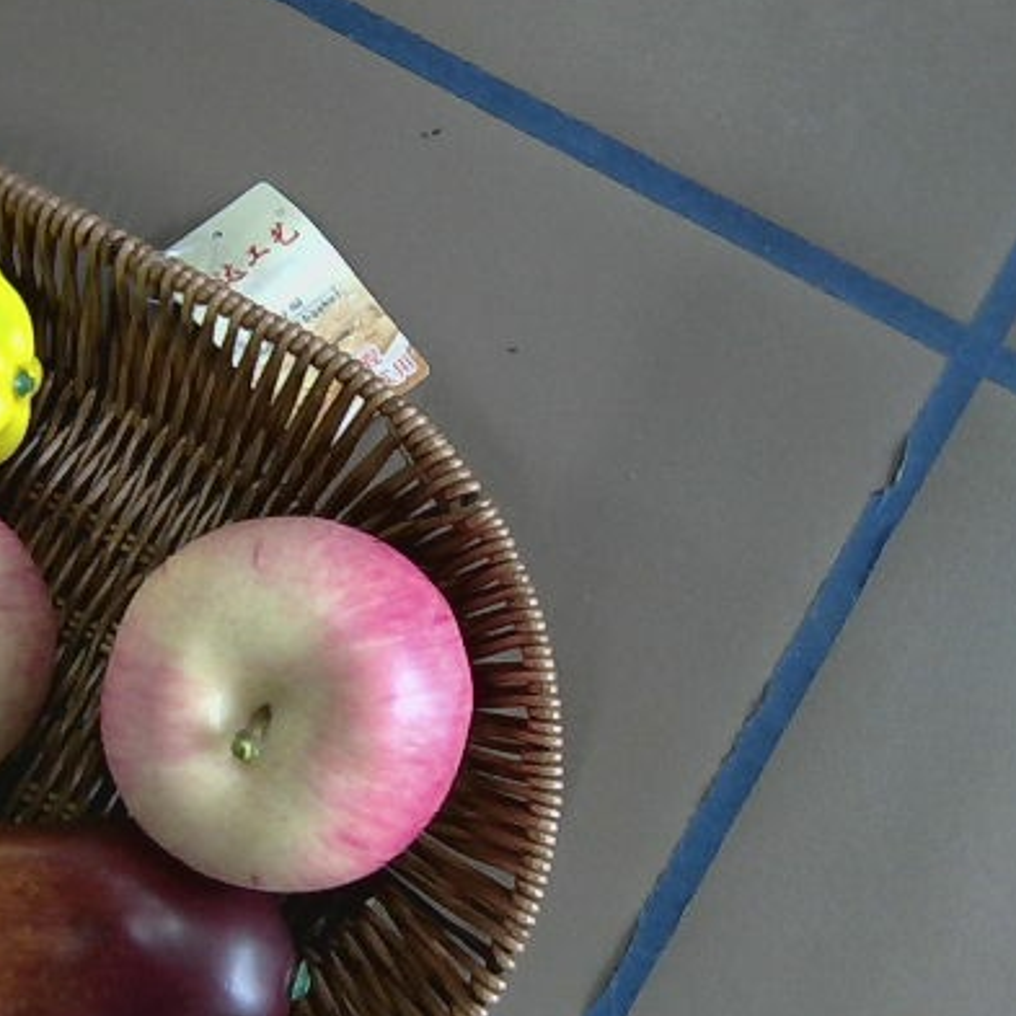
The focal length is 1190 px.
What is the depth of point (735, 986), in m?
0.315
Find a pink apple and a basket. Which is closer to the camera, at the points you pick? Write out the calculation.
Pink apple: at (285, 714), depth: about 24.5 cm
Basket: at (192, 414), depth: about 31.5 cm
Comparison: 24.5 < 31.5
Closer: pink apple
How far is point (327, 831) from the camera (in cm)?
24.3
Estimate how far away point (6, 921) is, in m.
0.262
